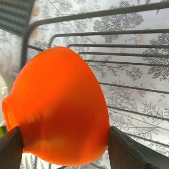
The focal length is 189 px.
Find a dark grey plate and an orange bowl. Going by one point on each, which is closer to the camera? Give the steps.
Dark grey plate: pixel (12, 14), depth ≈ 41.0 cm
Orange bowl: pixel (59, 105), depth ≈ 12.7 cm
Depths: 12.7 < 41.0
Answer: orange bowl
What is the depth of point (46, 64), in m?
0.140
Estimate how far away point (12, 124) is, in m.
0.150
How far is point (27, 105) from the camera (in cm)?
13.2
